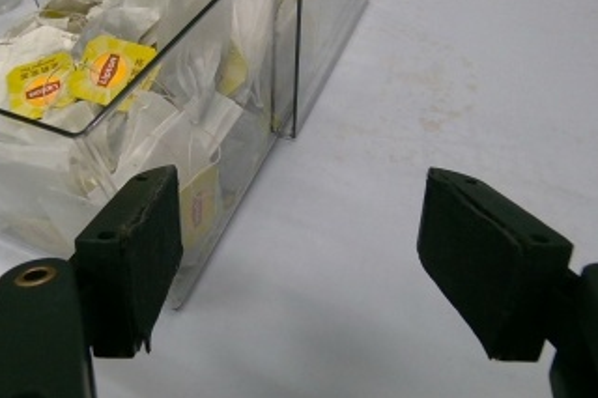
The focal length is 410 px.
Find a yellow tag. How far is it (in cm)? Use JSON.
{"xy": [38, 79], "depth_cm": 17.0}
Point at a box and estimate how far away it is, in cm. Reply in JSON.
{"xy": [174, 83], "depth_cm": 15.3}
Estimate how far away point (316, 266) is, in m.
0.17
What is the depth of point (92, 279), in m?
0.07
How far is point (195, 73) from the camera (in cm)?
15.5
